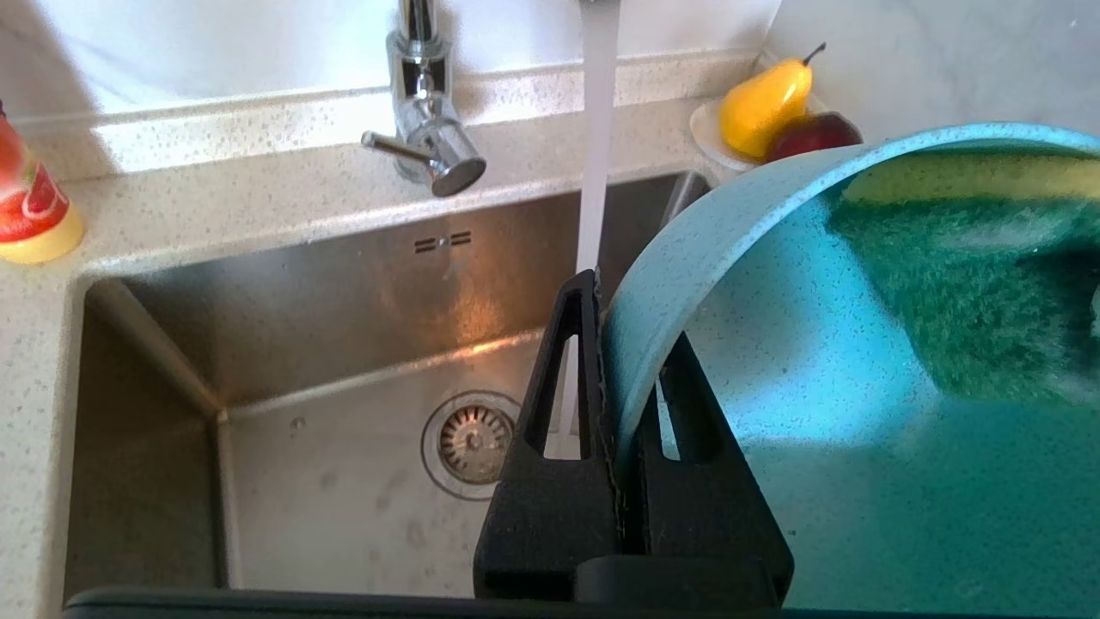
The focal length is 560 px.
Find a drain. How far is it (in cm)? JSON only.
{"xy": [467, 431], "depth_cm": 56.2}
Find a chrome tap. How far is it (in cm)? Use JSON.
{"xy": [441, 162], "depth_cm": 38.7}
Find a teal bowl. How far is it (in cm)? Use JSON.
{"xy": [930, 488], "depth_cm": 17.6}
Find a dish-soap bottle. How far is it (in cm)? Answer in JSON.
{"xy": [39, 220], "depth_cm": 35.0}
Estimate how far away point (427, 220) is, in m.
0.455
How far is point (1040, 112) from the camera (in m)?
0.403
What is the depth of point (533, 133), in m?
0.516
